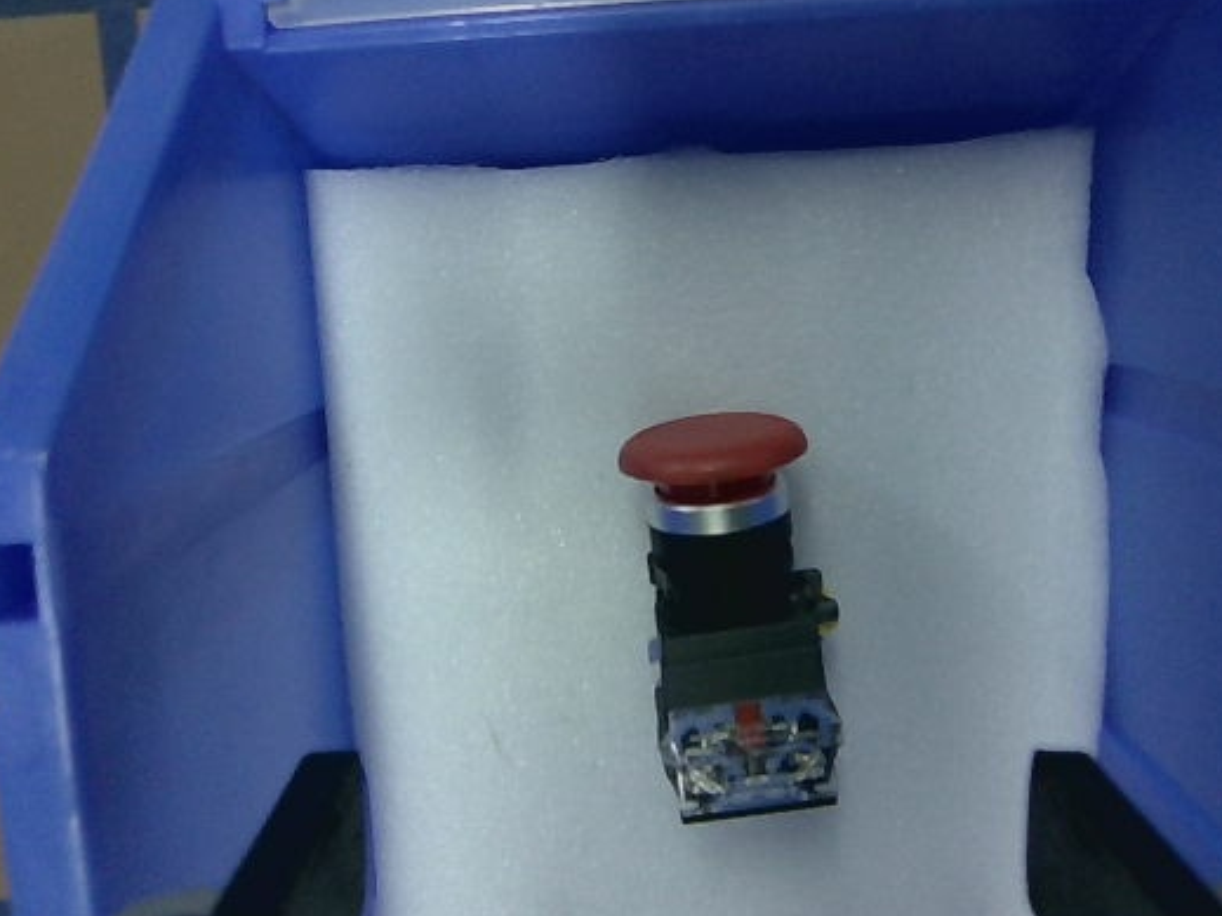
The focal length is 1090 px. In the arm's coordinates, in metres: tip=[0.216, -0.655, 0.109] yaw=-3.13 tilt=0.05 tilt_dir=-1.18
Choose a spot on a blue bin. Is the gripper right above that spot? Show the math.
Blue bin: pixel (140, 472)
Where the gripper would land: (690, 649)
Gap right in the image ≈ -0.083 m
Gap up in the image ≈ 0.045 m
Image right, in the arm's axes = (cos(yaw), sin(yaw)) = (cos(-3.13), sin(-3.13)) = (-1.000, -0.012)
Image up, in the arm's axes = (-sin(yaw), cos(yaw)) = (0.012, -1.000)
Move = gap right * image right + gap up * image up = -0.083 * (-1.000, -0.012) + 0.045 * (0.012, -1.000) = (0.084, -0.044) m
New position = tip + move = (0.216, -0.655) + (0.084, -0.044) = (0.300, -0.699) m
Distance to move = sqrt(0.084^2 + (-0.044)^2) = 0.095 m
Lined up (within 0.02 m)? 0.095 >= 0.02, so no
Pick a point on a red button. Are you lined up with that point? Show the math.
Red button: pixel (721, 458)
Where the gripper would land: (690, 649)
Gap right in the image ≈ 0.006 m
Gap up in the image ≈ 0.039 m
Image right, in the arm's axes = (cos(yaw), sin(yaw)) = (cos(-3.13), sin(-3.13)) = (-1.000, -0.012)
Image up, in the arm's axes = (-sin(yaw), cos(yaw)) = (0.012, -1.000)
Move = gap right * image right + gap up * image up = 0.006 * (-1.000, -0.012) + 0.039 * (0.012, -1.000) = (-0.006, -0.039) m
New position = tip + move = (0.216, -0.655) + (-0.006, -0.039) = (0.210, -0.694) m
Distance to move = sqrt((-0.006)^2 + (-0.039)^2) = 0.039 m
Lined up (within 0.02 m)? 0.039 >= 0.02, so no
